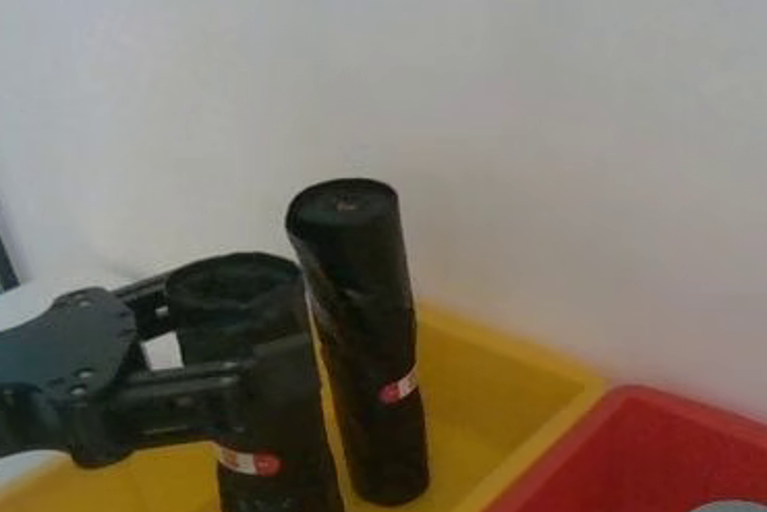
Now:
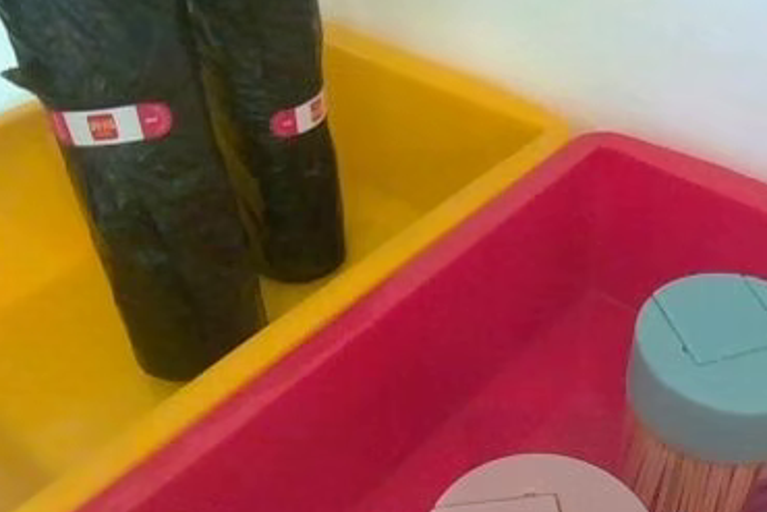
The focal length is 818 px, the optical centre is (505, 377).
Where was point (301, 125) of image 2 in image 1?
[401, 393]
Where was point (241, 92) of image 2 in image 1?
[362, 373]
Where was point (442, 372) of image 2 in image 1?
out of view
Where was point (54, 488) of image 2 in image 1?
out of view
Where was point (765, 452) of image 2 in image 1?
out of view
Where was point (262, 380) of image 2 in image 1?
out of view
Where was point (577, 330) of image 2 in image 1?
out of view
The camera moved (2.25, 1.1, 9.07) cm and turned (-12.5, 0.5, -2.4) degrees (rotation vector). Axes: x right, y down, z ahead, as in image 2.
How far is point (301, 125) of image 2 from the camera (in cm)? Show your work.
Match in image 1: (401, 393)
Lens distortion: small
With the camera's turn undone = (401, 393) rotated by (12.5, -0.5, 2.4) degrees = (395, 208)
Disparity in x = 395 - 301 = 94 px
Pixels from centre = 395 - 505 = -110 px
Depth = (focal length * move right - pixels from centre * move ahead) / disparity = (818 * 2.25 - (-110) * 9.07) / 94 = (1840.5 - (-997.7)) / 94 = 2838.2 / 94 = 30.2 cm
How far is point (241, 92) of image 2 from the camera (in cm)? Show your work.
Match in image 1: (362, 373)
Lens distortion: small
With the camera's turn undone = (362, 373) rotated by (12.5, -0.5, 2.4) degrees = (355, 185)
Disparity in x = 355 - 241 = 114 px
Pixels from centre = 355 - 505 = -150 px
Depth = (focal length * move right - pixels from centre * move ahead) / disparity = (818 * 2.25 - (-150) * 9.07) / 114 = (1840.5 - (-1360.5)) / 114 = 3201 / 114 = 28.1 cm
